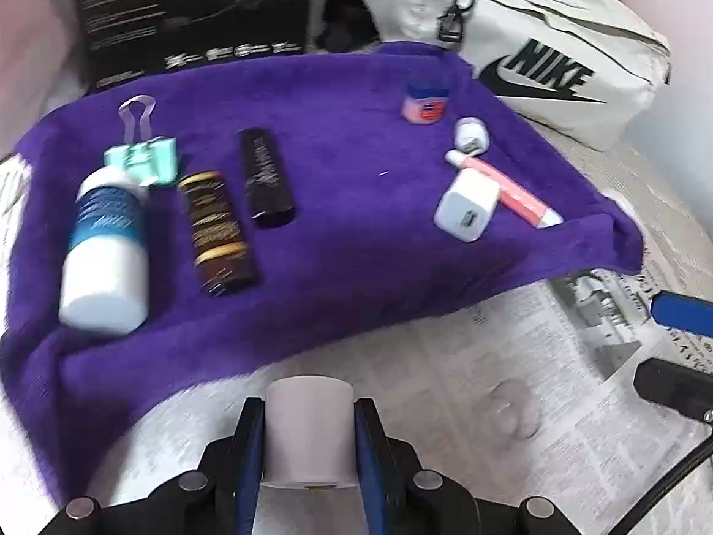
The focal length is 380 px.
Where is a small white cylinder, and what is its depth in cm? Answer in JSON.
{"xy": [307, 432], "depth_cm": 10.2}
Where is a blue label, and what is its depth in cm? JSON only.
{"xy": [106, 216], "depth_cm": 14.0}
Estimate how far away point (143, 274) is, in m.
0.145
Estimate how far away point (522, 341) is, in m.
0.170
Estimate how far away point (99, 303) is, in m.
0.126
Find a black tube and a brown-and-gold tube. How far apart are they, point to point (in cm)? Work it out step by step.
Black tube: pixel (266, 177), depth ≈ 18.9 cm
Brown-and-gold tube: pixel (216, 230), depth ≈ 16.9 cm
Offset across the image ≈ 3.9 cm
Depth offset = 18.9 - 16.9 = 2.0 cm
Straight-line distance = √(offset across the image² + depth offset²) = √(3.9² + 2.0²) = 4.4 cm
